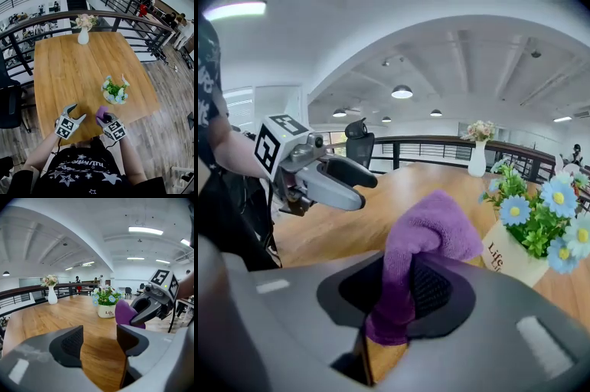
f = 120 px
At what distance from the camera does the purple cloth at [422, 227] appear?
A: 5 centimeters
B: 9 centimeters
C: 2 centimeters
B
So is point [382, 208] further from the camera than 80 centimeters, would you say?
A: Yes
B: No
B
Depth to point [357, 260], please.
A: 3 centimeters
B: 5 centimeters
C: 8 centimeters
C
